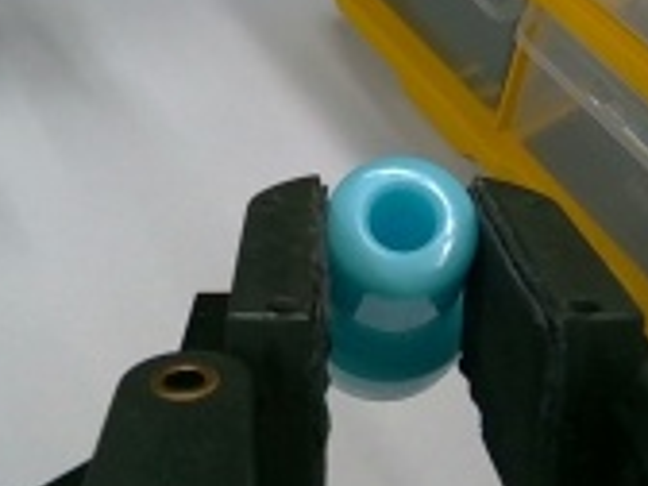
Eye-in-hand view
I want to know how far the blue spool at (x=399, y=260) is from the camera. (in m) That's 0.095 m.
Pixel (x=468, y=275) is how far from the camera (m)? Pixel (x=468, y=275) sits about 0.099 m away.
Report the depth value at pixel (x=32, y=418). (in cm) Looks like 34.0 cm.
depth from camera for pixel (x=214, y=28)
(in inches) It's 18.4 in away.
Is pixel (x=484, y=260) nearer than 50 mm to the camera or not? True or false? False
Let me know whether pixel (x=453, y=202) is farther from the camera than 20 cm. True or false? False
